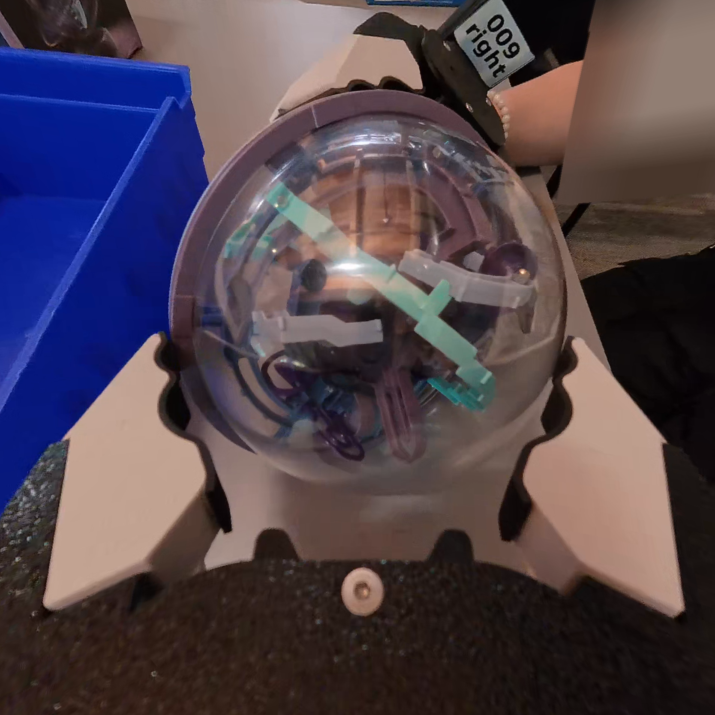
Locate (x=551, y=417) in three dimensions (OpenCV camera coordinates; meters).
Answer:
(0.055, 0.017, 0.096)

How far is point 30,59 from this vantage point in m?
0.217

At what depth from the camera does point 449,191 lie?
11.2cm

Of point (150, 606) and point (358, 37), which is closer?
point (150, 606)

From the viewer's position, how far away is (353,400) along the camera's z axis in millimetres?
113

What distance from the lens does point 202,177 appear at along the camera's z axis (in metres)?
0.261

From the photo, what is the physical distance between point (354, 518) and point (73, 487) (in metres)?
0.151

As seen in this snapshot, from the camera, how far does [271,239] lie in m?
0.111

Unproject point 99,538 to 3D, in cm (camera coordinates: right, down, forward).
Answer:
(-4.5, 3.1, 6.2)

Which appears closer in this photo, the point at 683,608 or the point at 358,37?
the point at 683,608

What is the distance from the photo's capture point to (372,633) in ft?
0.152

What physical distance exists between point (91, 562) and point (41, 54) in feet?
1.021

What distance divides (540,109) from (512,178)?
0.862 feet

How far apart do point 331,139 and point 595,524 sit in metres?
0.126

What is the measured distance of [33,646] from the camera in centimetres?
4.9

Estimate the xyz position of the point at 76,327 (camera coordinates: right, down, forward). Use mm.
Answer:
(-116, -13, 146)

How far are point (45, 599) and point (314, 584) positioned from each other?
41 millimetres

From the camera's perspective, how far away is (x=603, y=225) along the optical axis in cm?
140.8

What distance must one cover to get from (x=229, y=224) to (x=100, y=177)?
0.826 feet

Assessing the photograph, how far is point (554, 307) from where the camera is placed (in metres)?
0.117
